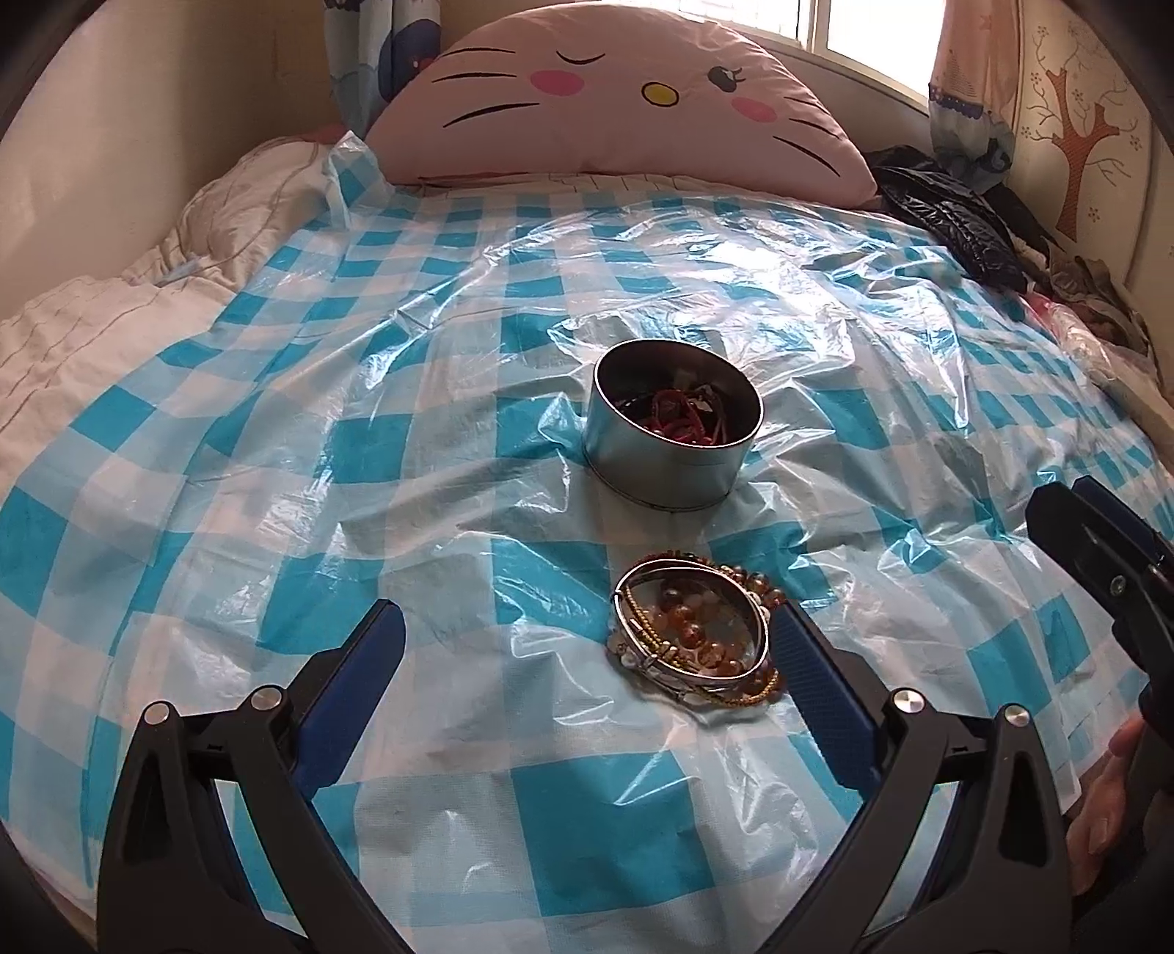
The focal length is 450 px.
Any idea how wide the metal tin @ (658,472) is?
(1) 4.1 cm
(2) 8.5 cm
2
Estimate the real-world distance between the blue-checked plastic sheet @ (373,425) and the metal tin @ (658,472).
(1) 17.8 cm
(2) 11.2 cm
1
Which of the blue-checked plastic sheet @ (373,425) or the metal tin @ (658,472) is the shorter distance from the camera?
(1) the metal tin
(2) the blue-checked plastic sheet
1
